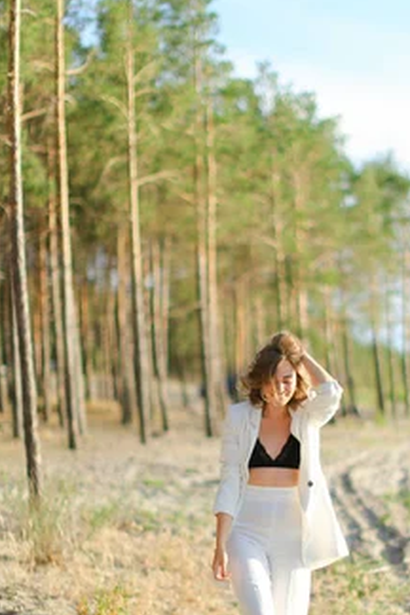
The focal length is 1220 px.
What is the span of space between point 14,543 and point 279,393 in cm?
622

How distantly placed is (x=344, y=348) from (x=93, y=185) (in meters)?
26.0

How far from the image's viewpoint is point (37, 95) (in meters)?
30.2

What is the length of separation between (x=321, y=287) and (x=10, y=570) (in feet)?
133

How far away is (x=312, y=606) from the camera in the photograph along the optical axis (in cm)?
1197

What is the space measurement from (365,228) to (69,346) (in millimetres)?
24953

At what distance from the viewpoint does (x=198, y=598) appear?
11556 mm

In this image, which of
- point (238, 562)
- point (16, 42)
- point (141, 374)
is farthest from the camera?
point (141, 374)

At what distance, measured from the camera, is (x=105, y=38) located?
30.7 m

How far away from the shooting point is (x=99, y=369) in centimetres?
6206

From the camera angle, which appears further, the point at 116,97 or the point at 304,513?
the point at 116,97

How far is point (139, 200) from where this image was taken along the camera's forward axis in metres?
37.4

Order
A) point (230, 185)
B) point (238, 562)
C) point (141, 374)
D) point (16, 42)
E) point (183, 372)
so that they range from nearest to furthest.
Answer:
point (238, 562) < point (16, 42) < point (141, 374) < point (230, 185) < point (183, 372)

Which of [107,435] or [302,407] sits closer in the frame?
[302,407]

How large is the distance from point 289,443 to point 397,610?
5597 mm

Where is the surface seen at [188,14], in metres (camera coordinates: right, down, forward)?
(-0.42, -7.80, 33.35)

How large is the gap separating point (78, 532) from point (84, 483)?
23.8 ft

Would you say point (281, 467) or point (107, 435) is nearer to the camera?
point (281, 467)

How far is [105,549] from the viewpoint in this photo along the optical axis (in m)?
12.9

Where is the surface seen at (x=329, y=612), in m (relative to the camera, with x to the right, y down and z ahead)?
(1.21, 2.97, 11.73)

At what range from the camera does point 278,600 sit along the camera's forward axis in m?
7.04

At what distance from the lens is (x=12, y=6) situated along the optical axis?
709 inches

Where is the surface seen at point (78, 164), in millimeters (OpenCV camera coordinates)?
(-3528, -3996, 34836)
